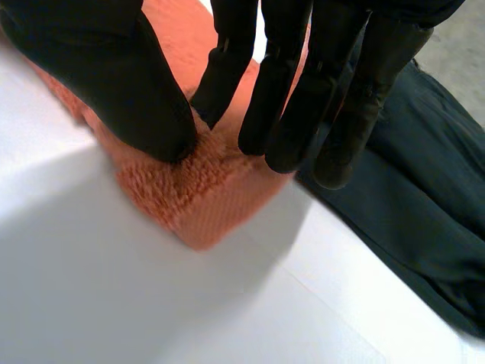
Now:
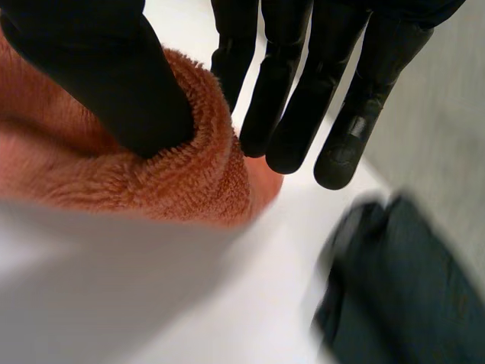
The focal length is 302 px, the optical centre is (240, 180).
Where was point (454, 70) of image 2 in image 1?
out of view
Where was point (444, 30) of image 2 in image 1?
out of view
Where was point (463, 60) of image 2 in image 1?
out of view
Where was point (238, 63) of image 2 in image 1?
moved
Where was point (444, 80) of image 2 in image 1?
out of view
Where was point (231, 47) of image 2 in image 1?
moved
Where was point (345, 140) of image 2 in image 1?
on the gripper
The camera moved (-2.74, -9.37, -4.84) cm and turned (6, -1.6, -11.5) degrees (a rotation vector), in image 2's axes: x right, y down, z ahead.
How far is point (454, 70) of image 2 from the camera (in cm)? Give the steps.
Same point in image 1: out of view, so can't triangulate
Depth by eye ≈ 52.9 cm
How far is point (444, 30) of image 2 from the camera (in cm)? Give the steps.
Same point in image 1: out of view, so can't triangulate
Depth by eye ≈ 52.4 cm
